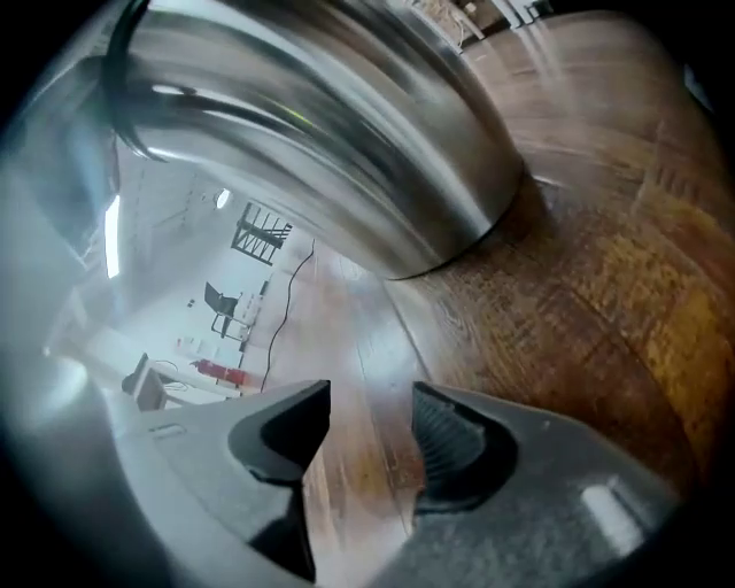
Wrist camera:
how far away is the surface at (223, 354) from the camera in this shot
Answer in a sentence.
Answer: The picture puts the surface at (223, 354) at a depth of 2.21 metres.
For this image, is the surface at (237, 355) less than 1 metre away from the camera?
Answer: No.
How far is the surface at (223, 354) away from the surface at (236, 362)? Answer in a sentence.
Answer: Going straight from the surface at (223, 354) to the surface at (236, 362) covers 0.24 metres.
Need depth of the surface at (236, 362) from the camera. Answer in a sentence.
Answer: Seen from the camera, the surface at (236, 362) lies at a depth of 2.30 metres.
